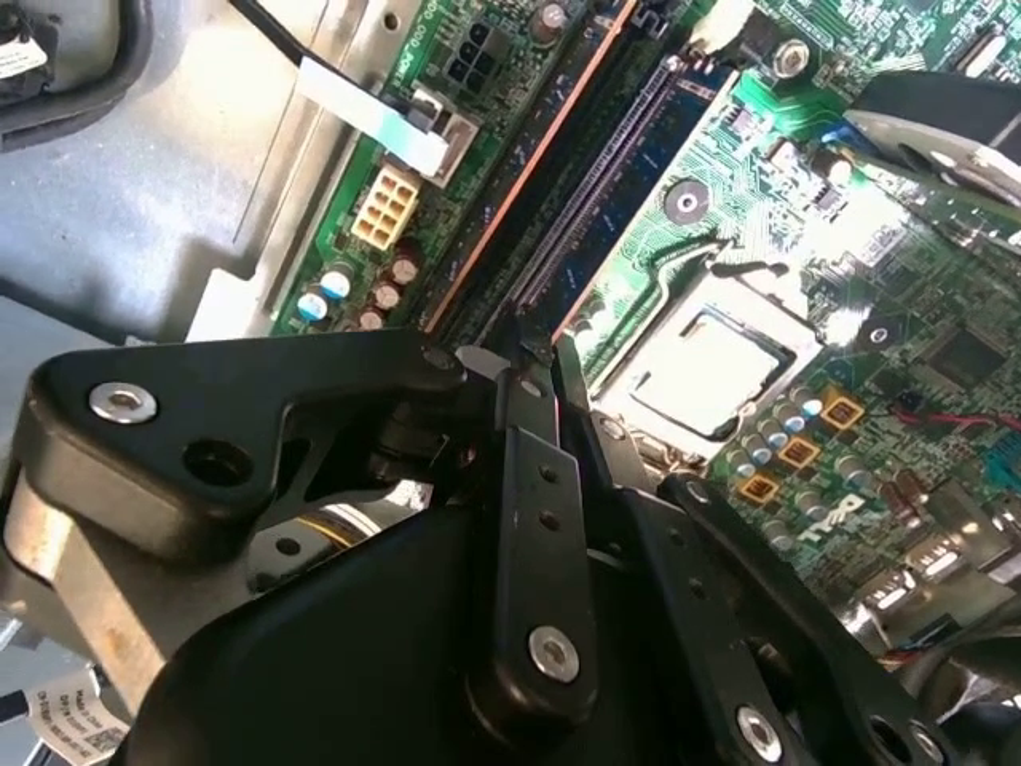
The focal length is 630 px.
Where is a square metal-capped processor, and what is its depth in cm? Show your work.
Location: (721, 350)
Edges: (642, 430), (772, 300)
Size in the image = sqrt((772 - 642)^2 + (430 - 300)^2) = 184 px
Real size: about 5.5 cm
Depth = focal length * real size / size in the image = 630 * 5.5 / 184 = 18.8 cm
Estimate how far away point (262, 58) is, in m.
0.162
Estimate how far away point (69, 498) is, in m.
0.067
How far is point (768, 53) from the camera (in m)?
0.147
